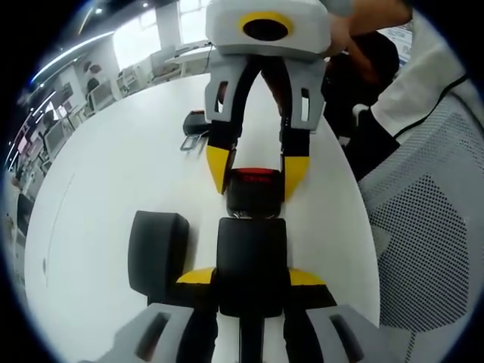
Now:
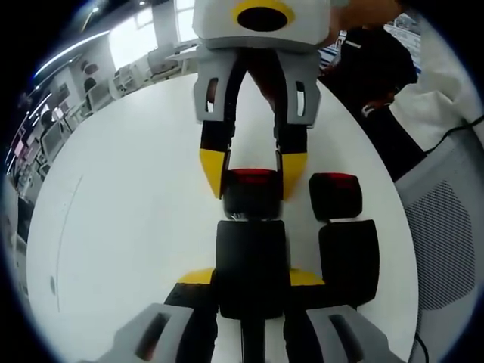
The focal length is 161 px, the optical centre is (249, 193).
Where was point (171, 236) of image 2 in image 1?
[117, 220]
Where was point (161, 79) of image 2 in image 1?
[162, 81]
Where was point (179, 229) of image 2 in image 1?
[123, 215]
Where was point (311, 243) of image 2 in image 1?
hidden
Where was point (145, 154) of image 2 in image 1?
[116, 154]
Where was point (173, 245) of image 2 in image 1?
[117, 228]
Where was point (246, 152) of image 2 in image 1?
[188, 149]
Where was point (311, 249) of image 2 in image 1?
hidden
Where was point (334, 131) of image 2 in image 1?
hidden
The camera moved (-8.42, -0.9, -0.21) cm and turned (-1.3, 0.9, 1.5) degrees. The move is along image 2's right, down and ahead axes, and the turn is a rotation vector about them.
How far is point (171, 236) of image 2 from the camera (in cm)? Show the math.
Match in image 1: (117, 220)
Lens distortion: too large to triangulate
Estimated depth ≈ 14.6 cm
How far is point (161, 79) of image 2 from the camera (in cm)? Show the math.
Match in image 1: (162, 81)
Lens distortion: too large to triangulate
Estimated depth ≈ 172.5 cm
